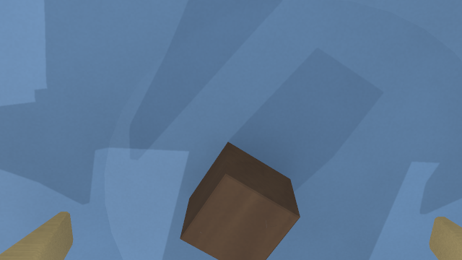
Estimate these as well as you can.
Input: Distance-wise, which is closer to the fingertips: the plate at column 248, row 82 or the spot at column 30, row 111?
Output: the plate
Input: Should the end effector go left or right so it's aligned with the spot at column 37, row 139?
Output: left
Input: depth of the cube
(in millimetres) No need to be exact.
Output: 101 mm
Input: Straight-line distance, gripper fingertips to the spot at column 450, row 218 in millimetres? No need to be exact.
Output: 62 mm
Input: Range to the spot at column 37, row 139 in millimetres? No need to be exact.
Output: 112 mm
